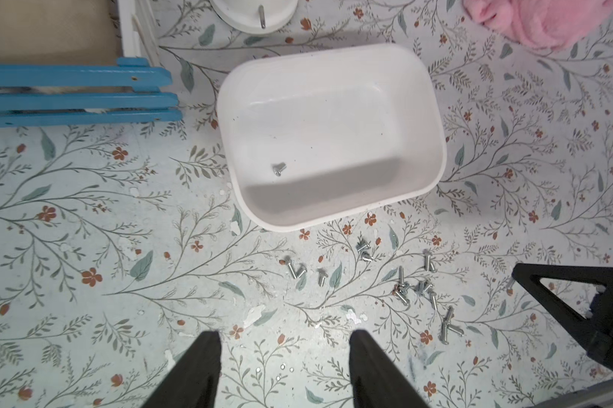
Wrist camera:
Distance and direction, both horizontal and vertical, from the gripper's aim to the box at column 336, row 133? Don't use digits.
six centimetres right and one centimetre up
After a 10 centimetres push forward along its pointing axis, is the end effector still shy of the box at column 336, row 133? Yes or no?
yes
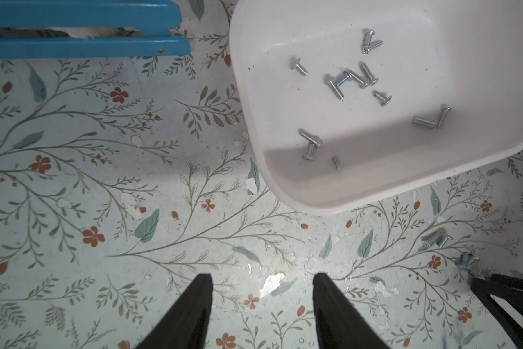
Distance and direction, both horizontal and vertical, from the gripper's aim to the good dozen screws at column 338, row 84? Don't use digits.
seven centimetres right and seven centimetres up
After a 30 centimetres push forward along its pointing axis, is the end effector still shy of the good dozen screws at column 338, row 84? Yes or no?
no
